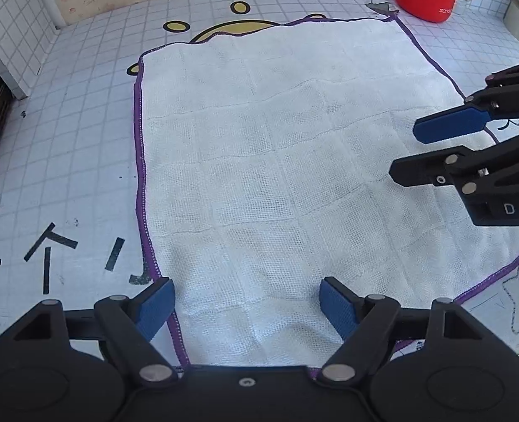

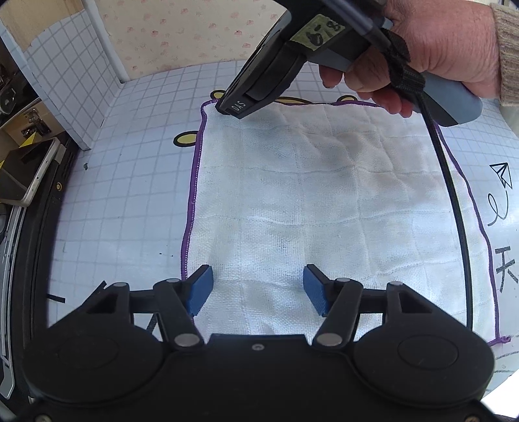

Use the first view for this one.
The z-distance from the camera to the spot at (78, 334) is 8.1 centimeters.
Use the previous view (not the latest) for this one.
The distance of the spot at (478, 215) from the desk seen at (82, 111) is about 28.2 centimeters.
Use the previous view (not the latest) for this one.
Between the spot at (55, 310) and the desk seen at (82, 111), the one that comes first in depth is the spot at (55, 310).
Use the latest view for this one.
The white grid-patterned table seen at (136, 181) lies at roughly 20.8 centimeters from the camera.
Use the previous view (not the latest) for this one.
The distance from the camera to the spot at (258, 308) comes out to 15.9 centimeters.
